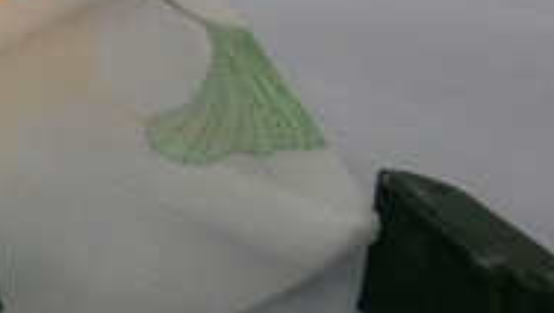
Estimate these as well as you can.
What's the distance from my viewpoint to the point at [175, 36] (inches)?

4.8 inches

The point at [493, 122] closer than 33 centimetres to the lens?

yes

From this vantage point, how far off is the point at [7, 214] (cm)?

9.9 centimetres

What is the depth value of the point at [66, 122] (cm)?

11.0 centimetres

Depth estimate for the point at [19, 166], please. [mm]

105 millimetres

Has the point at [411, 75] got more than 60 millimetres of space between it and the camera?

yes

